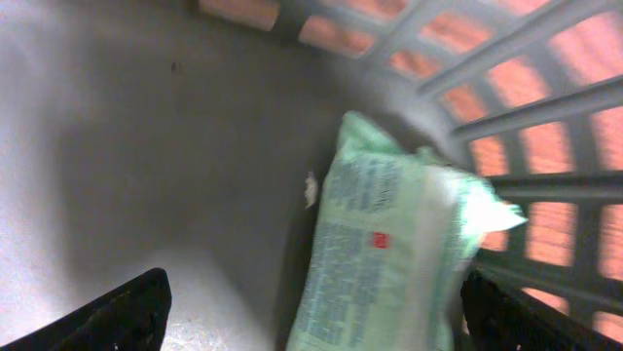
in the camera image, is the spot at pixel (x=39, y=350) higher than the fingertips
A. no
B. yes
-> A. no
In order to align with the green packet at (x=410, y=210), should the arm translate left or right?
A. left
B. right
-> B. right
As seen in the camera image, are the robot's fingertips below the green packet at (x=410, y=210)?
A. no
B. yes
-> B. yes
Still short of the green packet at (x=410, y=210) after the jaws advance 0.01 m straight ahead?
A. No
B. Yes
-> B. Yes
